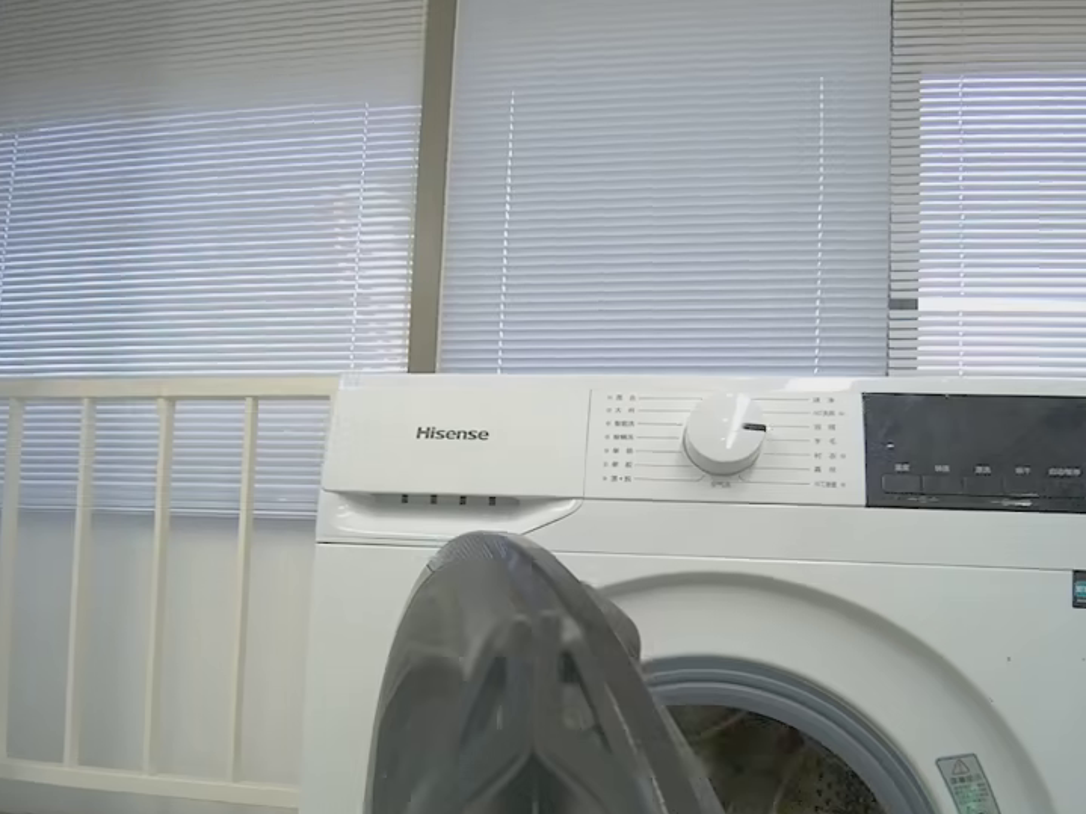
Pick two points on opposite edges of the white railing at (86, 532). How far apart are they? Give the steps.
True span ≈ 69.8 cm
Edges: (86, 381), (86, 789)
Span in pixels = 789 − 381 = 408 px
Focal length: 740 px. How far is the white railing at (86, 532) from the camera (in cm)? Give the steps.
Distance = focal length × true span / span in pixels = 740 × 69.8 / 408 = 126.6 cm
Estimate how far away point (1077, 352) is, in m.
1.188
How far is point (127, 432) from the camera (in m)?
1.326
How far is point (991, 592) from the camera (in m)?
0.460
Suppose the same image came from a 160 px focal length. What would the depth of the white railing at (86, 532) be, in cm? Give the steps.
Distance = focal length × true span / span in pixels = 160 × 69.8 / 408 = 27.4 cm
